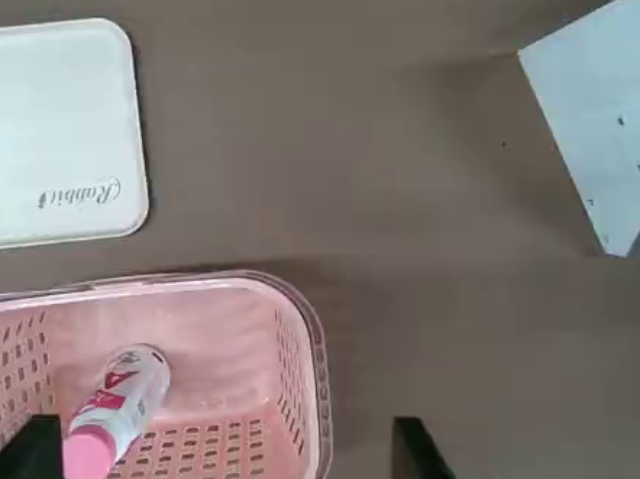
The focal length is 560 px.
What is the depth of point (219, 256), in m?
0.59
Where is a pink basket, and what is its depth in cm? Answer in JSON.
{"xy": [236, 444], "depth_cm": 54.1}
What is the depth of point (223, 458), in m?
0.52
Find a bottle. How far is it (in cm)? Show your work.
Position in the image: (115, 416)
Endpoints: (88, 399), (140, 433)
Apparent size = sqrt((140 - 88)^2 + (433 - 399)^2) = 62 px
Physical size ≈ 5.0 cm
Depth = focal length * physical size / apparent size = 560 * 5.0 / 62 = 45.2 cm
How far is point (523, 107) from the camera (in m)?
0.59
